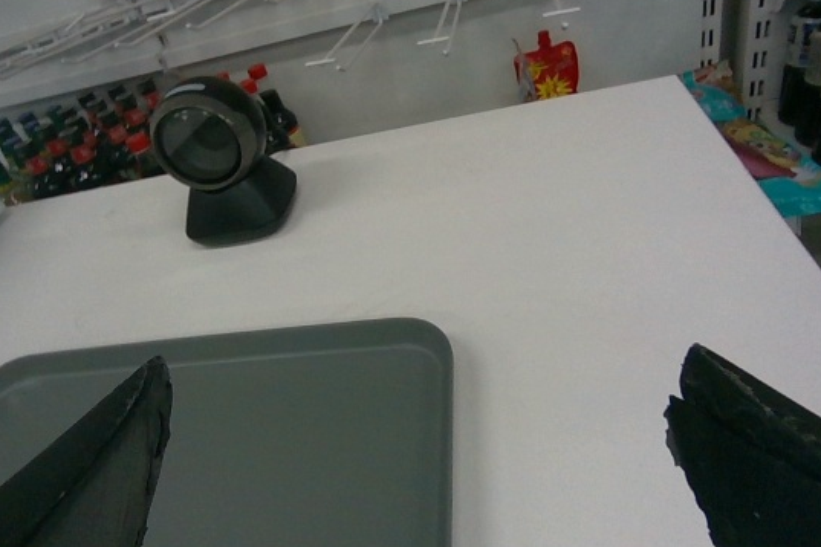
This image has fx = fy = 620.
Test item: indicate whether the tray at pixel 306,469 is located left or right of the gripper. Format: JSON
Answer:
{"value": "left"}
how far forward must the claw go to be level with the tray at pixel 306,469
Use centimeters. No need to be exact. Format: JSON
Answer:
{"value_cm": 14}
